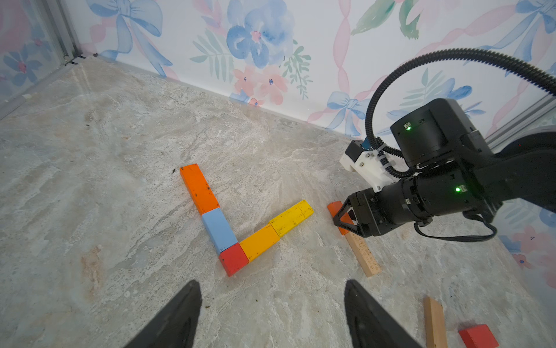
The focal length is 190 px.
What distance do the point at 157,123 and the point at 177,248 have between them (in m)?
0.236

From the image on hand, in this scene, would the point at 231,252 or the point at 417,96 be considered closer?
the point at 231,252

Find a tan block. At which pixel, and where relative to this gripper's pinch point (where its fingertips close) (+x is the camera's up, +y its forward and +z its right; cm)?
(362, 253), offset (-7.6, 25.1, 15.6)

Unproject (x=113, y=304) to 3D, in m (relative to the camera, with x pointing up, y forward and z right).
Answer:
(-0.130, 0.212, -0.175)

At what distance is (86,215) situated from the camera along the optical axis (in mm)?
251

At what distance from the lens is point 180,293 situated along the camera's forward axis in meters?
0.082

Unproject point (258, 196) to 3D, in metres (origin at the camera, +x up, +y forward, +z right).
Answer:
(-0.033, 0.358, -0.029)

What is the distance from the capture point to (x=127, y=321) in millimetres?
208

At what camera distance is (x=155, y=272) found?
241 millimetres

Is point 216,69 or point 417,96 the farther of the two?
point 417,96

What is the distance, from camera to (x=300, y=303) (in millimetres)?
277

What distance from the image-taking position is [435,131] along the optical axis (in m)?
0.219

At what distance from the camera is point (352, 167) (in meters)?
0.337

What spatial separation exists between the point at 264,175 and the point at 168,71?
0.355 meters

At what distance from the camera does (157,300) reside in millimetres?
226

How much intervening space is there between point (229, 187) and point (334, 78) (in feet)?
1.270

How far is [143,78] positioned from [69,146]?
21.6 cm

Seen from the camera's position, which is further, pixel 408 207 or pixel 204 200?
pixel 204 200
